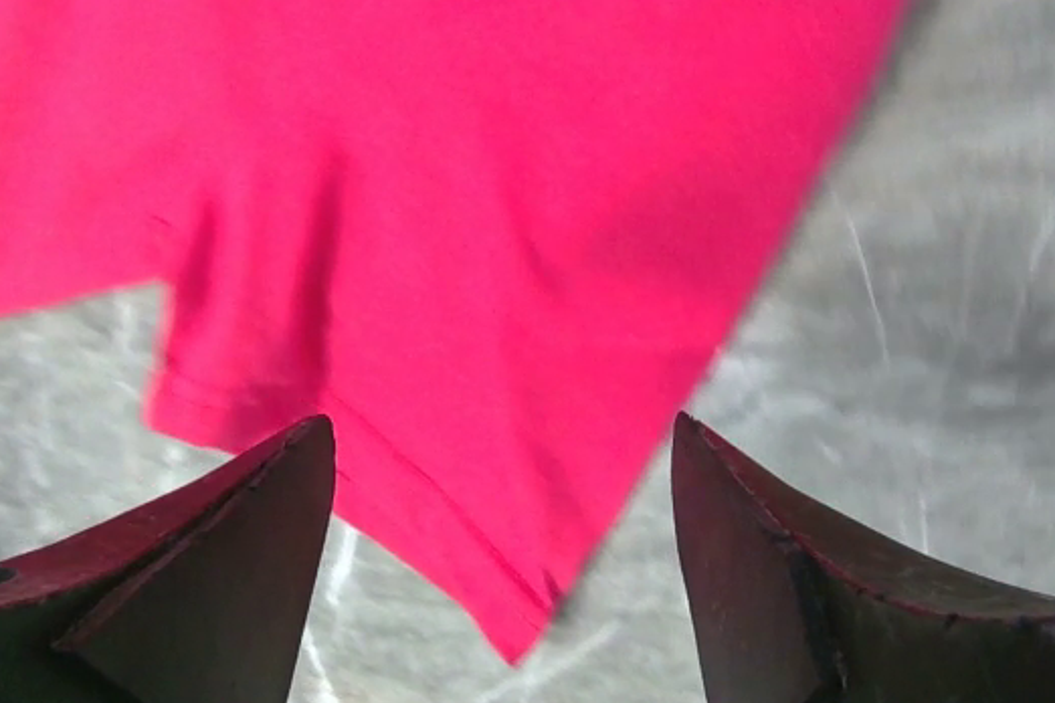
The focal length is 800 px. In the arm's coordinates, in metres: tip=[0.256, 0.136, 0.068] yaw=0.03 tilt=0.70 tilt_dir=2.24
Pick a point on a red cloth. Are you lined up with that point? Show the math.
Red cloth: at (459, 138)
Where the gripper would land if lowered vertically: (610, 346)
Offset right in the image ≈ -0.042 m
Offset up in the image ≈ 0.048 m
Image right, in the arm's axes = (cos(yaw), sin(yaw)) = (cos(0.03), sin(0.03)) = (1.000, 0.030)
Image up, in the arm's axes = (-sin(yaw), cos(yaw)) = (-0.030, 1.000)
Move = offset right × image right + offset up × image up = -0.042 × (1.000, 0.030) + 0.048 × (-0.030, 1.000) = (-0.043, 0.047) m
Target = tip + move = (0.256, 0.136) + (-0.043, 0.047) = (0.213, 0.183) m
Distance to move = √((-0.043)² + 0.047²) = 0.064 m
Lined up (within 0.02 m)? 0.064 ≥ 0.02, so no
